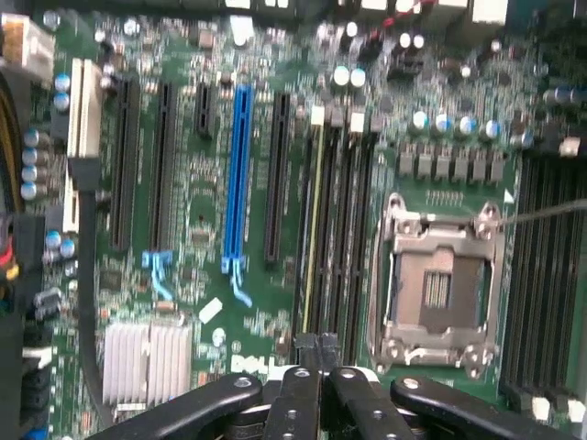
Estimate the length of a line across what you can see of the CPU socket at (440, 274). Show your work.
Actual size ~ 8.5 cm
Edges: (436, 364), (444, 215)
Size in the image = sqrt((444 - 436)**2 + (364 - 215)**2) = 149 px
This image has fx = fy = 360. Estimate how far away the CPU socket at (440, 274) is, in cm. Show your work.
Depth = focal length * actual size / size in the image = 360 * 8.5 / 149 = 20.5 cm
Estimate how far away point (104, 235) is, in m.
0.198
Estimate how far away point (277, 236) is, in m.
0.198
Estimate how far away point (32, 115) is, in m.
0.193
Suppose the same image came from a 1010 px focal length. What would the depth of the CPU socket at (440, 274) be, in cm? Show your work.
Depth = focal length * actual size / size in the image = 1010 * 8.5 / 149 = 57.6 cm
